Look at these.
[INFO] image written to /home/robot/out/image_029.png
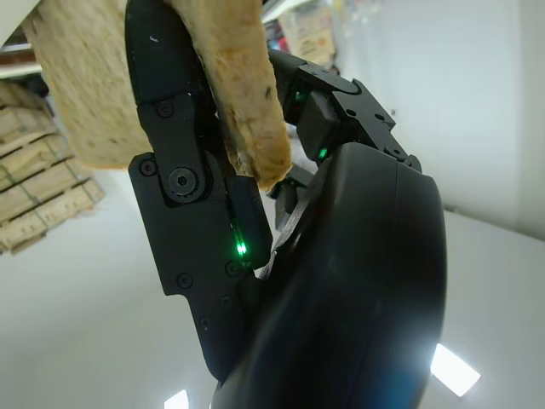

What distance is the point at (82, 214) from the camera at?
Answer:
Around 9.0 ft
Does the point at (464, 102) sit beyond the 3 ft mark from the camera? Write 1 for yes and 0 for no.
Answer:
1
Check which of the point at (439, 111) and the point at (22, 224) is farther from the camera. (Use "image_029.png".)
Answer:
The point at (22, 224)
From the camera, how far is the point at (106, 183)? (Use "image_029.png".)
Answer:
Around 9.1 ft
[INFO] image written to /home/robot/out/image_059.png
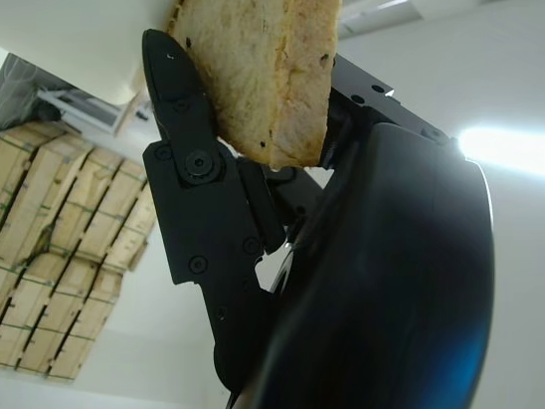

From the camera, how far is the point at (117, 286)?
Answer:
Around 10.5 ft
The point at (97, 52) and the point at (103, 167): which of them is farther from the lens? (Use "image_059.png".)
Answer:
The point at (103, 167)
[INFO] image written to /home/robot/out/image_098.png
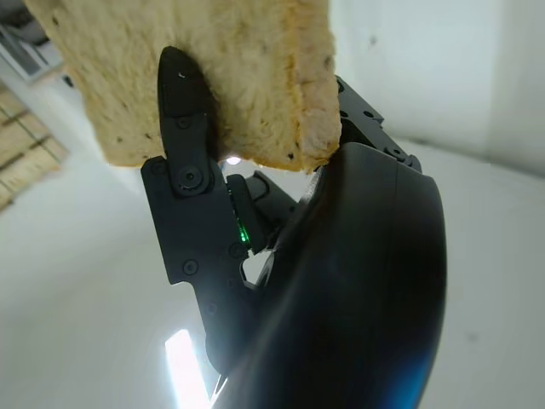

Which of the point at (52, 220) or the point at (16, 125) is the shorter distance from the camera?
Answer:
The point at (16, 125)
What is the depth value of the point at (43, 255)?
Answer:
Around 9.2 ft
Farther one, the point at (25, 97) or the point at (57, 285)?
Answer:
The point at (57, 285)
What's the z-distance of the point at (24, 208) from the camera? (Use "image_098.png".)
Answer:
Around 8.3 ft
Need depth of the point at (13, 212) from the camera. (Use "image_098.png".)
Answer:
Around 8.2 ft
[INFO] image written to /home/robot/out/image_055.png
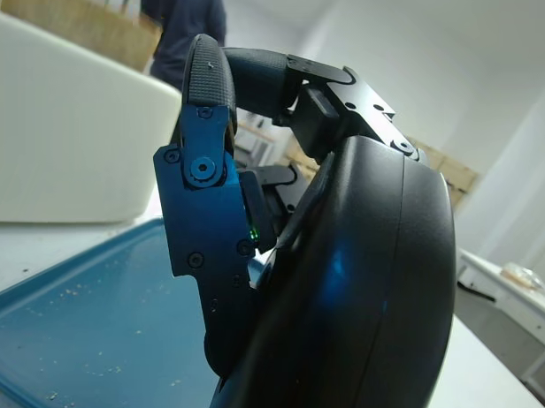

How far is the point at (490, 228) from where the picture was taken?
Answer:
Around 10.9 ft
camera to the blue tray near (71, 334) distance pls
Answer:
Around 0.5 ft
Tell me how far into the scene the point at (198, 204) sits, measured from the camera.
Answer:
Around 0.2 ft
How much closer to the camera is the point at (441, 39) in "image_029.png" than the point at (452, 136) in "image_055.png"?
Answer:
5.2 ft
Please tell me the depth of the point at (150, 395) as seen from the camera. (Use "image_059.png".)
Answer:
Around 11.5 ft
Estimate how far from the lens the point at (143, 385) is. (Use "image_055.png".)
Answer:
Around 0.5 ft
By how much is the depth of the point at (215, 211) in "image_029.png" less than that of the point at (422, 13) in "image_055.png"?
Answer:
9.4 ft
